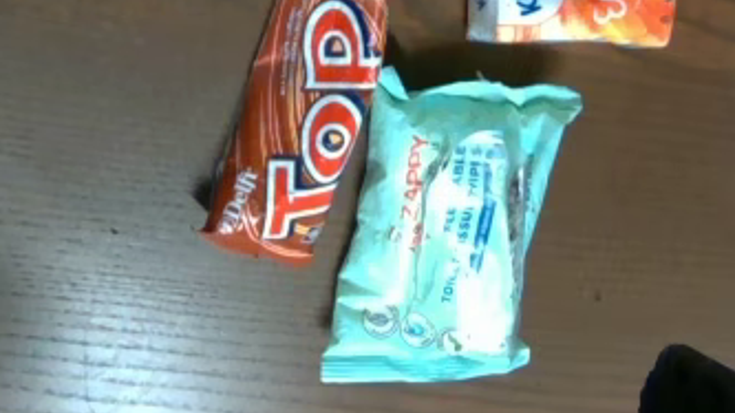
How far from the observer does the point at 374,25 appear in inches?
9.67

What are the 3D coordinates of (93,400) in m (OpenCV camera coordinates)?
(-0.111, 0.078, 0.289)

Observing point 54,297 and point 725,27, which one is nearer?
point 54,297

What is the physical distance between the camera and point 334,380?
0.30 meters

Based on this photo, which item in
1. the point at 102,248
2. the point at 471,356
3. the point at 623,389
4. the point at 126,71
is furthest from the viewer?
the point at 623,389

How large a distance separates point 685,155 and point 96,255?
0.832 feet

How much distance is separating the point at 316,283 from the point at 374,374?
4.2 cm

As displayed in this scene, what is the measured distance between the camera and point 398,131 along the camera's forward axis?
0.839ft

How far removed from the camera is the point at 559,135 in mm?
278

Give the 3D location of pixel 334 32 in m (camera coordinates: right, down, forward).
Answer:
(-0.012, -0.060, 0.242)

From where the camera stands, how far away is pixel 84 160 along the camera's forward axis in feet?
0.83

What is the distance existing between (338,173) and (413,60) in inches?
2.18

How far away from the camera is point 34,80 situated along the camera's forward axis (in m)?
0.24

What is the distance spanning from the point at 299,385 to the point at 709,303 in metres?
0.20

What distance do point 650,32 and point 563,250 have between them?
4.12 inches

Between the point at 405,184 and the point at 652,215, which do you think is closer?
the point at 405,184

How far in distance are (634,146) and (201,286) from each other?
0.19 m

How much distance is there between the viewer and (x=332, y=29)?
0.795 feet

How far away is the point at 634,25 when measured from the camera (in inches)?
10.34

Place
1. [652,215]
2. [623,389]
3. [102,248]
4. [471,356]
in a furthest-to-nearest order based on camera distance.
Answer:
1. [623,389]
2. [652,215]
3. [471,356]
4. [102,248]

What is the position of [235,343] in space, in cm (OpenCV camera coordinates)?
(-5.5, 5.6, 29.8)

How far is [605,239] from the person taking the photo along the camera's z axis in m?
0.33

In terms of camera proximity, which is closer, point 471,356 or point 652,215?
point 471,356
